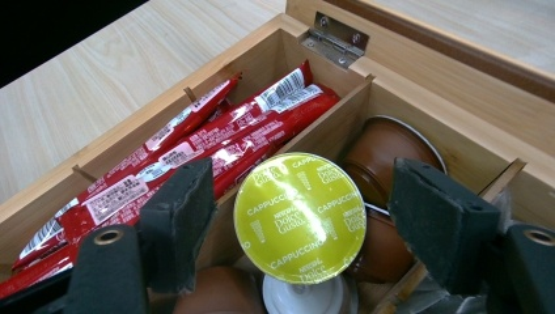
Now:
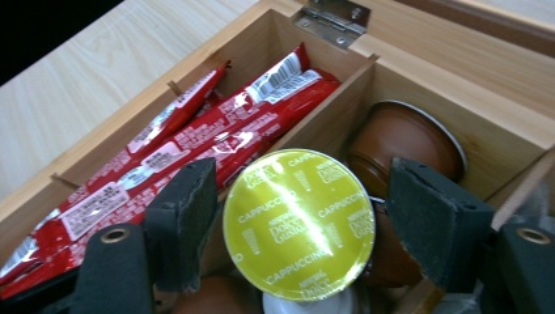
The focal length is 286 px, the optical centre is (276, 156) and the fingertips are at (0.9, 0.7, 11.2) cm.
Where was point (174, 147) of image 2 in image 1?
[189, 146]
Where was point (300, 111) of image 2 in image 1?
[303, 121]
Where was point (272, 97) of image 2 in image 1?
[279, 107]
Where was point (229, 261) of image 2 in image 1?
[237, 250]
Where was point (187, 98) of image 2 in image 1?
[203, 104]
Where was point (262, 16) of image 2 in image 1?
[272, 34]
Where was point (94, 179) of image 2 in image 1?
[113, 173]
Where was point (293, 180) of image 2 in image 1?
[296, 179]
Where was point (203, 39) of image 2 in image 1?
[212, 50]
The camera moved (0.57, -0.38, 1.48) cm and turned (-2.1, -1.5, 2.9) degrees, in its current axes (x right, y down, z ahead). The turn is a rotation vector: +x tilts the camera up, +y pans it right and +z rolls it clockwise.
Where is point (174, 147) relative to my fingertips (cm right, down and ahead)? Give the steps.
Match in image 1: (189, 146)
Lens distortion: small
Corrected for the turn = (189, 146) rotated by (2.1, 1.5, -2.9) degrees = (196, 140)
Shift in x = 196 − 174 = 22 px
Pixels from centre = 196 − 276 = -80 px
Depth = (focal length × move right − pixels from centre × move ahead) ÷ shift = (286 × 0.57 − (-80) × 1.48) ÷ 22 = (163.02 − (-118.4)) ÷ 22 = 281.42 ÷ 22 = 12.8 cm
Right of the camera = (x − centre x) × depth ÷ focal length = (174 − 276) × 12.8 ÷ 286 = -4.6 cm
Down from the camera = (y − centre y) × depth ÷ focal length = (147 − 156) × 12.8 ÷ 286 = -0.4 cm
Offset = (right, down, depth) − fingertips = (-4.6, -0.4, 12.8) − (0.9, 0.7, 11.2) = (-5.5, -1.1, 1.6) cm
Between the fingers? no
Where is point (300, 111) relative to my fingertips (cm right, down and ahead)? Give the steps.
Match in image 1: (303, 121)
Lens distortion: small
Corrected for the turn = (303, 121) rotated by (2.1, 1.5, -2.9) degrees = (309, 109)
Shift in x = 309 − 300 = 9 px, too small to triangulate
Depth by eye ≈ 13.3 cm
Right of the camera = (x − centre x) × depth ÷ focal length = (300 − 276) × 13.3 ÷ 286 = 1.1 cm
Down from the camera = (y − centre y) × depth ÷ focal length = (111 − 156) × 13.3 ÷ 286 = -2.1 cm
Offset = (right, down, depth) − fingertips = (1.1, -2.1, 13.3) − (0.9, 0.7, 11.2) = (0.2, -2.8, 2.1) cm
Between the fingers? no
